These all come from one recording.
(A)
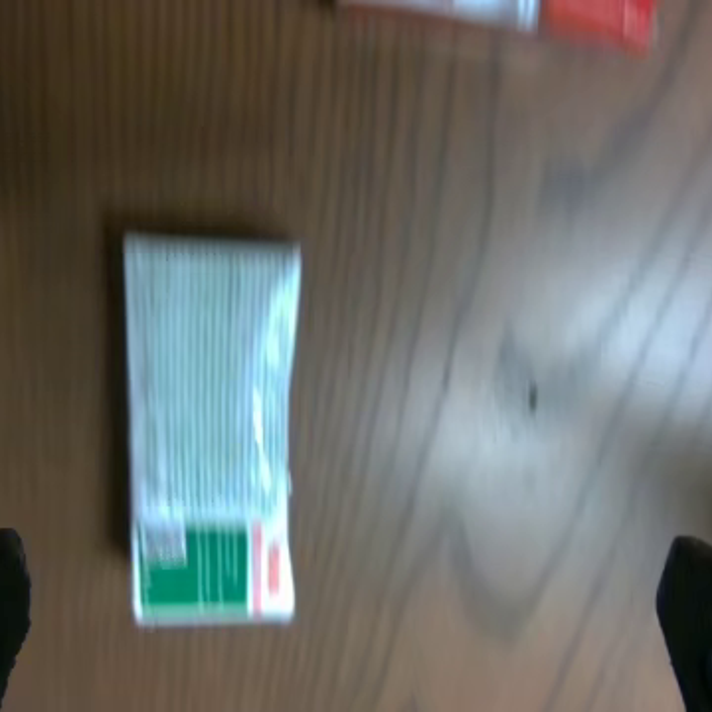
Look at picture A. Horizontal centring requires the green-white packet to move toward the right.
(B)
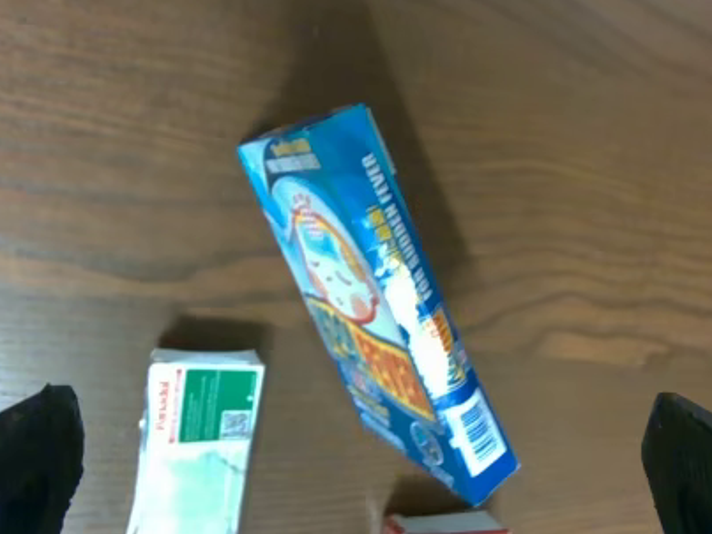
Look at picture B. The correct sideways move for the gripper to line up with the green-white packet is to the left.
